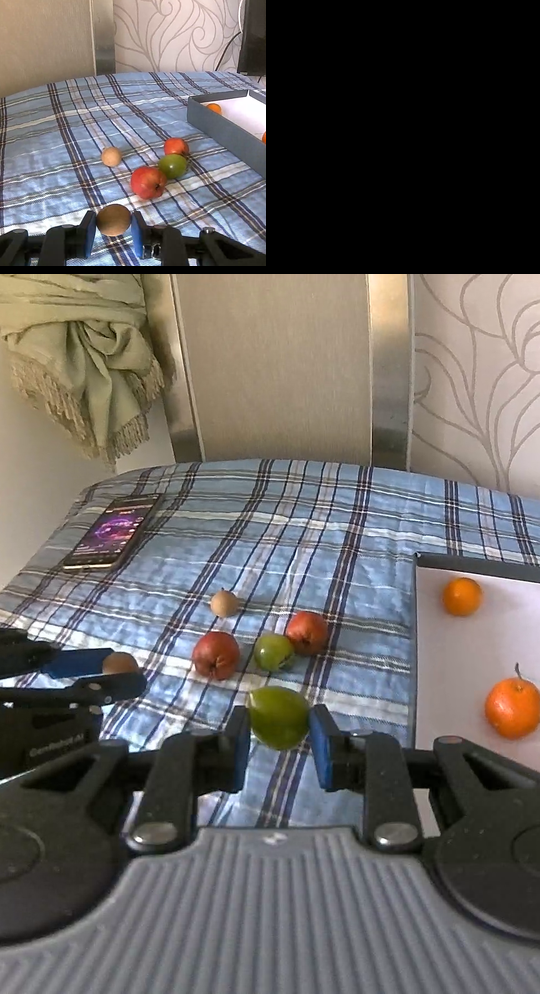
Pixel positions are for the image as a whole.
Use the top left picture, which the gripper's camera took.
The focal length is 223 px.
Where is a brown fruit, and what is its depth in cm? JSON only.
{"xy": [113, 223], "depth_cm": 14.6}
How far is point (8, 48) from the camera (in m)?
0.445
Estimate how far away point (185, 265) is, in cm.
7.0
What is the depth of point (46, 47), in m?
0.477
